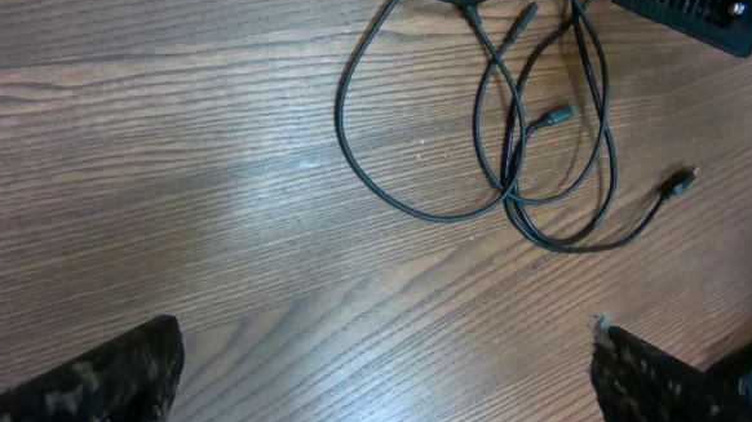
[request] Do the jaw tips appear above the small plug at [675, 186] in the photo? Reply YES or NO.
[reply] NO
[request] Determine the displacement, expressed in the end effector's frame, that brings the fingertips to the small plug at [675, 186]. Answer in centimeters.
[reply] Right 25.5 centimeters / down 8.8 centimeters / forward 27.3 centimeters
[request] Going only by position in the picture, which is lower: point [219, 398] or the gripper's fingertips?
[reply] Point [219, 398]
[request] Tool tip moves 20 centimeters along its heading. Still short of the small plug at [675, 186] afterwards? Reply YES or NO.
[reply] YES
